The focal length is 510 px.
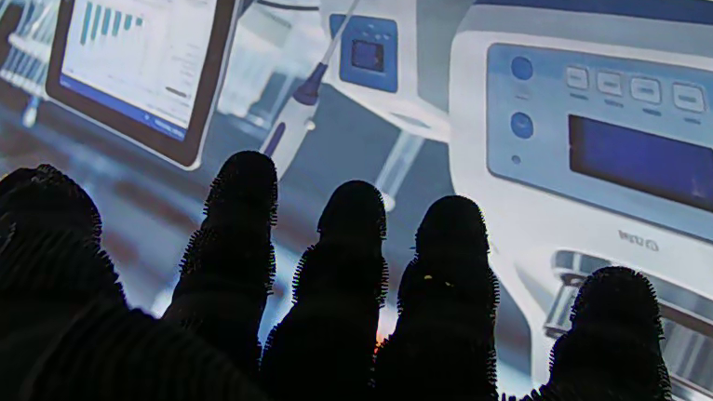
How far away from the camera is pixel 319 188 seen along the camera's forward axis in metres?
0.648

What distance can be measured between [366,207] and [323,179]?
0.510 metres

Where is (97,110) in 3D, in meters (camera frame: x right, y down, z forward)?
(-0.437, -0.151, 0.802)

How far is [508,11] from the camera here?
61.5 cm

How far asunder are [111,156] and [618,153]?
27.47 inches

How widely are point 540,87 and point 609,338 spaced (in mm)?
515

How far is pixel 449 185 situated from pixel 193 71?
435mm

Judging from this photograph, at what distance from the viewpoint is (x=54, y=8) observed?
87.5 centimetres

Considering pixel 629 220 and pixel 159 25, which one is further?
pixel 159 25

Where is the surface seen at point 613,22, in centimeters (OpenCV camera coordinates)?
(28.5, -20.0, 58.2)

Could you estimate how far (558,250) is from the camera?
1.777ft

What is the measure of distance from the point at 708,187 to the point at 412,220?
28.4cm

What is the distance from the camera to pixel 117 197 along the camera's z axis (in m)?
0.754

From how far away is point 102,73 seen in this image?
81.7 cm

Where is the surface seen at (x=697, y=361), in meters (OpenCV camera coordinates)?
(0.295, 0.138, 0.495)

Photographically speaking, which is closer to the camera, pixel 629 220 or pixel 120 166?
pixel 629 220

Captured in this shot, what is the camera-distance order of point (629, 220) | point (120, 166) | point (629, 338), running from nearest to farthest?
point (629, 338), point (629, 220), point (120, 166)

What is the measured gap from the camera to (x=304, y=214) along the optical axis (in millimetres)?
647

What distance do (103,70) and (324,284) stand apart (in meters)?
0.849

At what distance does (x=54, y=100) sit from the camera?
83.6cm

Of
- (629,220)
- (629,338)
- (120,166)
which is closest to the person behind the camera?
(629,338)

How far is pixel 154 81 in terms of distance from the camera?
2.557ft

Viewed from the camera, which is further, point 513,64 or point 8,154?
point 8,154
